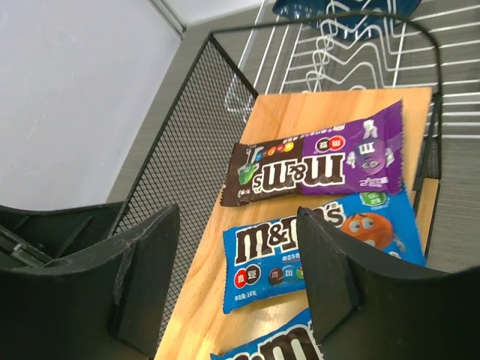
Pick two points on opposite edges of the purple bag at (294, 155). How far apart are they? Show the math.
Physical size: about 13.2 cm
Edges: (230, 160), (402, 147)
Size in the image = sqrt((402 - 230)^2 + (160 - 147)^2) = 172 px
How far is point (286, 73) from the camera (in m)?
0.492
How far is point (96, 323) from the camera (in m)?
0.068
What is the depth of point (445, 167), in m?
0.330
